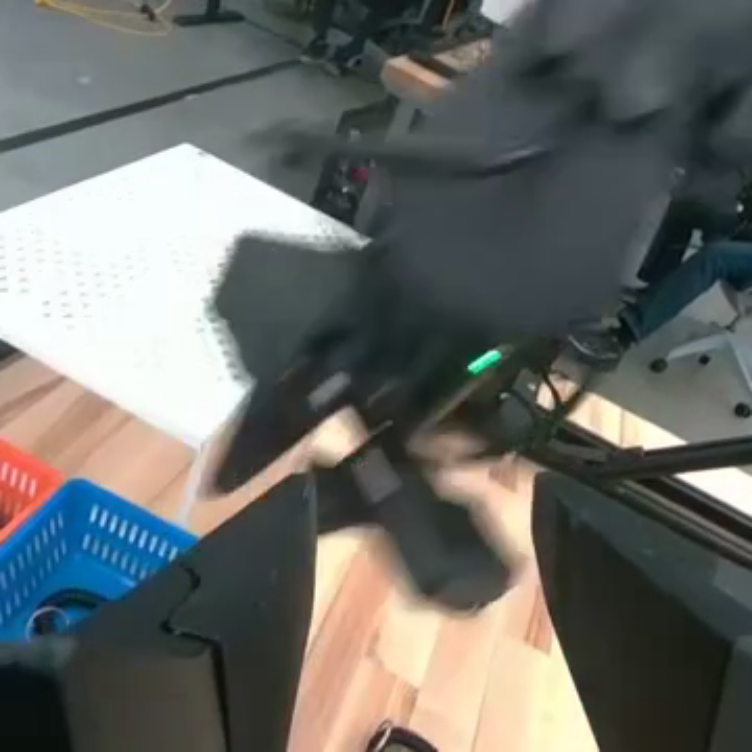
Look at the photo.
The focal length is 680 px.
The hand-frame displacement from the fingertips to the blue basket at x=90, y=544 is eight inches to the left, eight inches down and eleven inches forward.
